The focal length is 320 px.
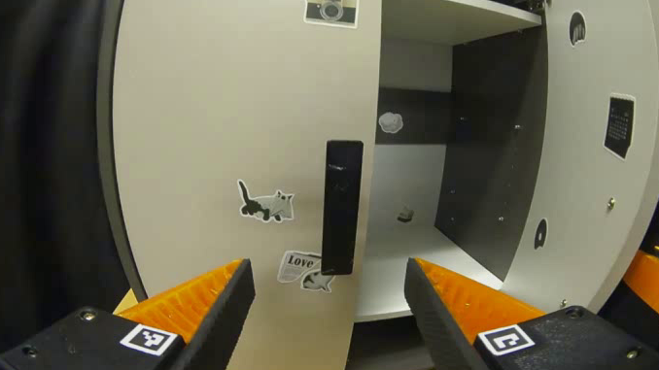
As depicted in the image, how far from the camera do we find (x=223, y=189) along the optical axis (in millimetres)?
266

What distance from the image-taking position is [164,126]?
9.39 inches

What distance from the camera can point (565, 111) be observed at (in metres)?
0.28

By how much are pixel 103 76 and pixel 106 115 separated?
0.04 metres

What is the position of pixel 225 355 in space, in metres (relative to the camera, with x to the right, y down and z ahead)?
(-0.039, 0.078, 0.099)

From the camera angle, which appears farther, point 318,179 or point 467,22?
point 467,22

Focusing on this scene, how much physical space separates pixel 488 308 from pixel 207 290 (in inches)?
4.41

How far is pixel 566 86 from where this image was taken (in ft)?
0.88

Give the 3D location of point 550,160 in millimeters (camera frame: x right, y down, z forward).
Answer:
(272, -20, 315)

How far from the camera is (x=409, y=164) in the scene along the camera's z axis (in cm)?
61.4

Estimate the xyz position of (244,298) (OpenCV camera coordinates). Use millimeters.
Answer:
(-40, 64, 138)

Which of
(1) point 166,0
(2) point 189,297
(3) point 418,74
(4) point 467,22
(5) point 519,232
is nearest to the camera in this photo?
(2) point 189,297

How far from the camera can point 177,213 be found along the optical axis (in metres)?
0.27

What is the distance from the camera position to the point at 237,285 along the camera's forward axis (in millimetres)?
131

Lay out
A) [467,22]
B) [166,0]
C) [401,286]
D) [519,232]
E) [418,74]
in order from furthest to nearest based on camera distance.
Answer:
[418,74], [401,286], [519,232], [467,22], [166,0]

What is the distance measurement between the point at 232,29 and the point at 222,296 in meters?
0.23

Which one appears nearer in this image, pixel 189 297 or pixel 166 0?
pixel 189 297

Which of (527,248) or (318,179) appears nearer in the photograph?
(318,179)

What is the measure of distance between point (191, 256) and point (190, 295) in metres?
0.20

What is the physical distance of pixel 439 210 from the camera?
0.65 m

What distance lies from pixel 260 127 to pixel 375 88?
0.11 metres

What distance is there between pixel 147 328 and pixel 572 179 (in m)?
0.39

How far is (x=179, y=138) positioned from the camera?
244 mm
